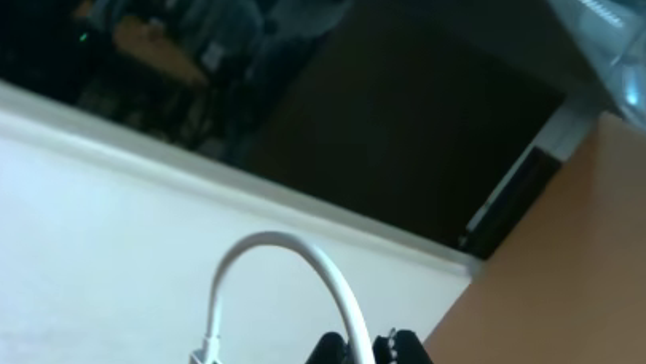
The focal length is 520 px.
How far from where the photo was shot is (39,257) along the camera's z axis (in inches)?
20.95

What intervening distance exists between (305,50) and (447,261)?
1.627 ft

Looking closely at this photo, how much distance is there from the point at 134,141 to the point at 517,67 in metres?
0.627

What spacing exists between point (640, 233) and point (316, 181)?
0.551 metres

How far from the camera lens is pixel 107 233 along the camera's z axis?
0.559 meters

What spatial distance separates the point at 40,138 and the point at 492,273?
80.0 cm

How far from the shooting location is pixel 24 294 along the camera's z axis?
54.3cm

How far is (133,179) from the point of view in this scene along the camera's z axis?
1.790 feet

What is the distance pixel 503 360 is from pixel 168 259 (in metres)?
0.648

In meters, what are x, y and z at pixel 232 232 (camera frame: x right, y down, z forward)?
(-0.109, 0.061, 0.645)

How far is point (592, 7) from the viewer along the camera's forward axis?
953mm

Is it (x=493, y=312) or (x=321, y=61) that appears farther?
(x=493, y=312)

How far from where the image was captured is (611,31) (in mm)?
1038

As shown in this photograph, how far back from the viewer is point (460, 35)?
2.497ft

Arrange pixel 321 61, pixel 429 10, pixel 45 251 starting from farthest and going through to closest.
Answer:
pixel 429 10
pixel 321 61
pixel 45 251

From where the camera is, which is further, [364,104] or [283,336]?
[283,336]

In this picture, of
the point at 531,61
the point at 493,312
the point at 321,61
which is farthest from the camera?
the point at 493,312

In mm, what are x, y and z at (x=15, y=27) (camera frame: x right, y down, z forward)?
(-275, -139, 488)

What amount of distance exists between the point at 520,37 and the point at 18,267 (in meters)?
0.760

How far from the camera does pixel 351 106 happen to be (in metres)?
0.722

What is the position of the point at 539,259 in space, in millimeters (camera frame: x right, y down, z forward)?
(403, 143, 928)

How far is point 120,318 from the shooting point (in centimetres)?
62.0

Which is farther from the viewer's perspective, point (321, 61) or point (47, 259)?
point (321, 61)
